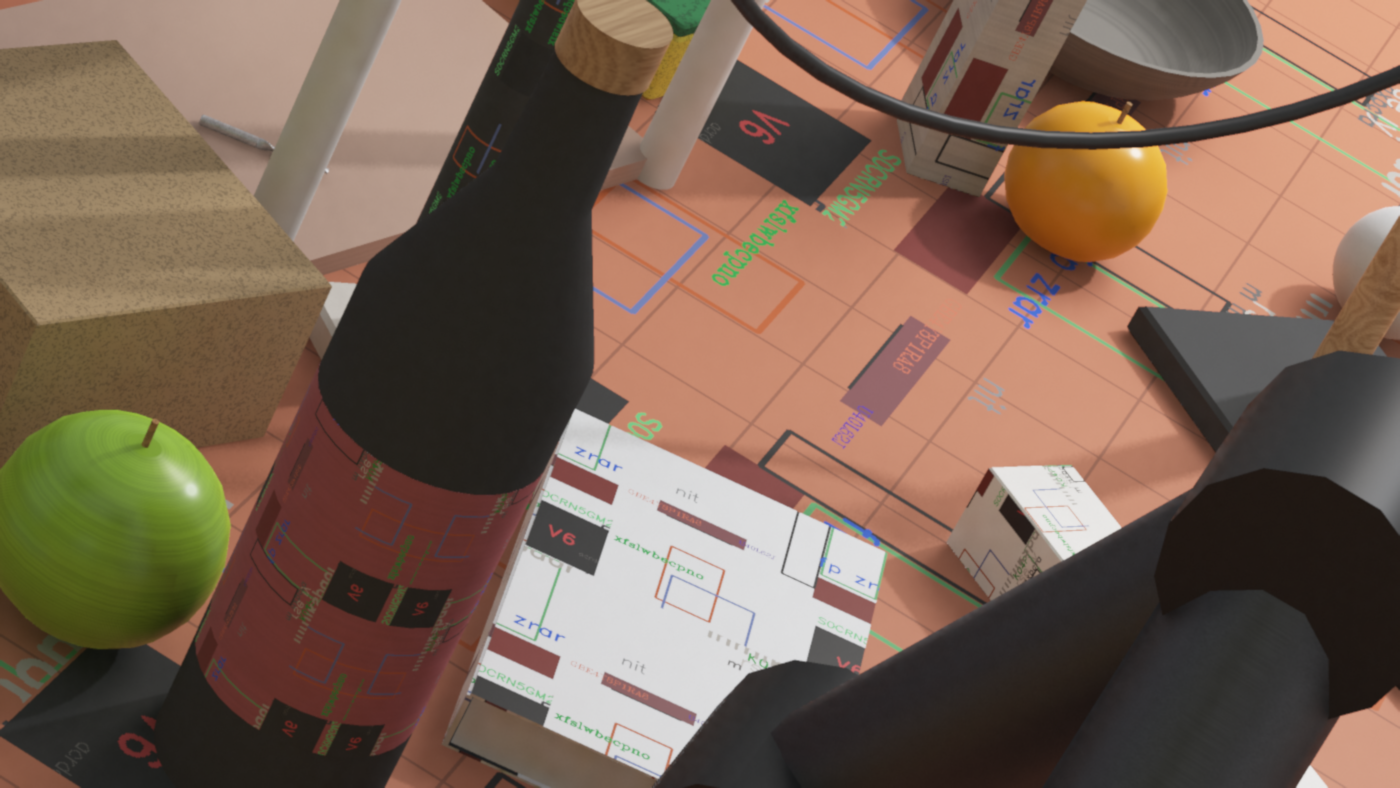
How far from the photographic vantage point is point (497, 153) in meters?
1.606

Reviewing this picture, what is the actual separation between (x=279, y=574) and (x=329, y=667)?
0.033 meters

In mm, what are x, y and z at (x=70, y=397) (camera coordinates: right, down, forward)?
(-210, 1, 1522)

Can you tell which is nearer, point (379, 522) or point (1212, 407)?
point (379, 522)

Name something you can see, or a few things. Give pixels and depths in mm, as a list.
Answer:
- book [647, 612]: 1578 mm

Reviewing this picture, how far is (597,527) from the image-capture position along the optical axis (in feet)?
5.271

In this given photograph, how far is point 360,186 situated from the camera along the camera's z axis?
1746 mm

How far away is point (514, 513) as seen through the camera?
1.387 metres

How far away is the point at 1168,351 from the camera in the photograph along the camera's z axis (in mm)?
1899

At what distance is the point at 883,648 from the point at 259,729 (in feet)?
1.054

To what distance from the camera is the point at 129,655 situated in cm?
148.4

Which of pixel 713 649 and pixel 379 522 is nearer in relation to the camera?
pixel 379 522

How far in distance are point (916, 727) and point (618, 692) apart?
22.6cm

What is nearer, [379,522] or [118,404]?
[379,522]

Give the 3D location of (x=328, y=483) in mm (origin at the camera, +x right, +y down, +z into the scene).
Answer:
(-112, 27, 1372)

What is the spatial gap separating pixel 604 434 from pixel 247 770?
27.4cm

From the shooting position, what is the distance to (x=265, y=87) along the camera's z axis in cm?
177.4

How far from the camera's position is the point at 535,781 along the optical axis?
151.8cm
